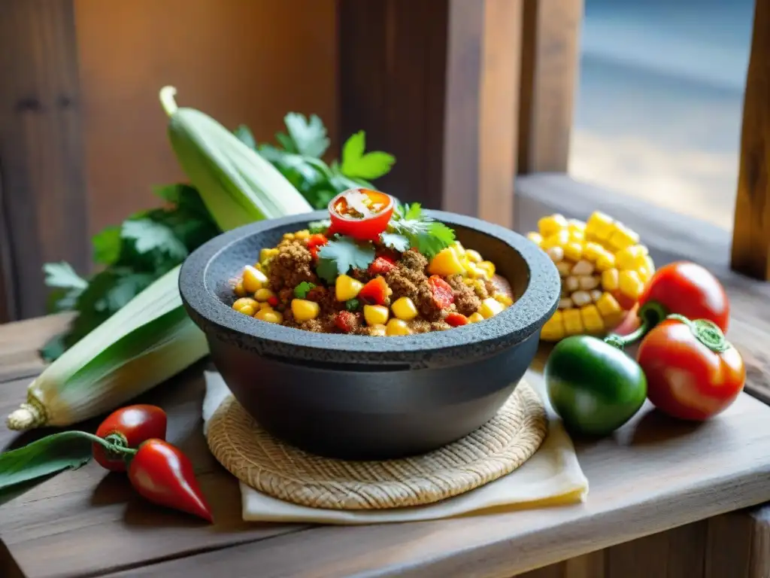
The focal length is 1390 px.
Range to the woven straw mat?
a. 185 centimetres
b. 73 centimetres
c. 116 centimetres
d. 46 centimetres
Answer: b.
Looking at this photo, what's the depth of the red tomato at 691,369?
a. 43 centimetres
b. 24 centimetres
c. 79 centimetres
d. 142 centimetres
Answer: c.
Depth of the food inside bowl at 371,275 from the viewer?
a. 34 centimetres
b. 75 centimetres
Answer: b.
